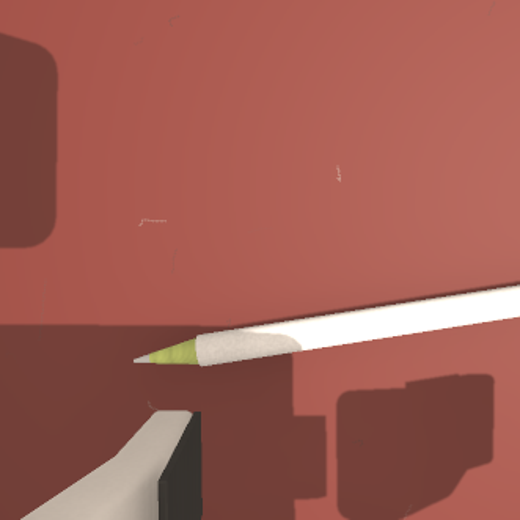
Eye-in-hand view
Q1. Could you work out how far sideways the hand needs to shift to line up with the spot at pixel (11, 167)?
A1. That's 8.2 cm to the left.

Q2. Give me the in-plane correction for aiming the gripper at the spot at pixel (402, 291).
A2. The move is 1.0 cm to the right and 3.0 cm up.

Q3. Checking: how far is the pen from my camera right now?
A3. It's 13.8 cm away.

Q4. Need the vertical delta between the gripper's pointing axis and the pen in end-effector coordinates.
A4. 2.4 cm up in the tool frame.

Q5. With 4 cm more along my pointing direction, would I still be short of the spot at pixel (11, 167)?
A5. No.

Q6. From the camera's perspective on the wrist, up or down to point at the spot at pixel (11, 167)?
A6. Up in the wrist-cam view.

